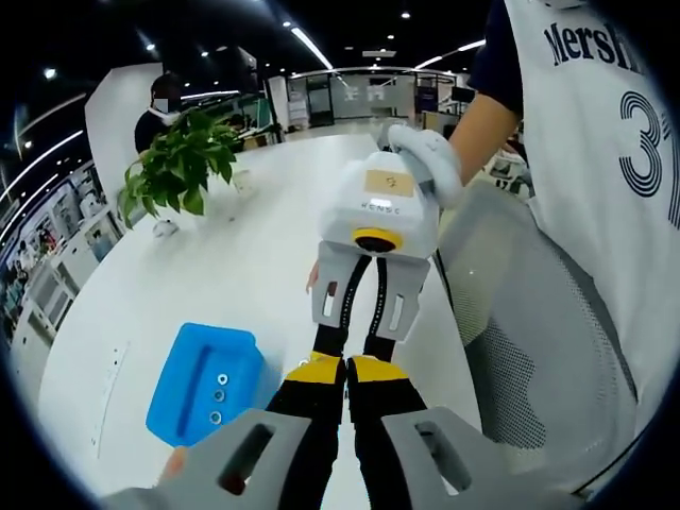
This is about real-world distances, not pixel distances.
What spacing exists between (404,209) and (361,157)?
90.4cm

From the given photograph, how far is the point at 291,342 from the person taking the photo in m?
0.276

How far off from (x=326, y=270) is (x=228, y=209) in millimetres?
596

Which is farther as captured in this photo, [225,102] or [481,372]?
[225,102]

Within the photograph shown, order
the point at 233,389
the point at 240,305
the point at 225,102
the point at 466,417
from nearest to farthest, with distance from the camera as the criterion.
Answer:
the point at 466,417
the point at 233,389
the point at 240,305
the point at 225,102

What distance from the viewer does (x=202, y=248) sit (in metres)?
0.475

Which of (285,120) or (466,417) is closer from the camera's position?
(466,417)

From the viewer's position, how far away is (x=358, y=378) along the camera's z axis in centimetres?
8.6

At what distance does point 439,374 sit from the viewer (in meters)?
0.219

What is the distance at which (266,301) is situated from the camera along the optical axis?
335 millimetres

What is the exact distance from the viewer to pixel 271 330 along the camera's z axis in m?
0.292

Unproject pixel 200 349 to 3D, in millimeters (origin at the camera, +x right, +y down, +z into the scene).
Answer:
(-208, 136, 255)

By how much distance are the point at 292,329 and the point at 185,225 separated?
1.880 ft

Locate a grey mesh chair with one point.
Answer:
(521, 319)

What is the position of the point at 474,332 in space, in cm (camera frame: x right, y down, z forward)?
(19.0, 11.2, 27.2)

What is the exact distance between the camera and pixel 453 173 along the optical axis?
0.355 ft

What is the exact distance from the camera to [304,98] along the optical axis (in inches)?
199.16

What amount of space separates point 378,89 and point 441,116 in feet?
6.742
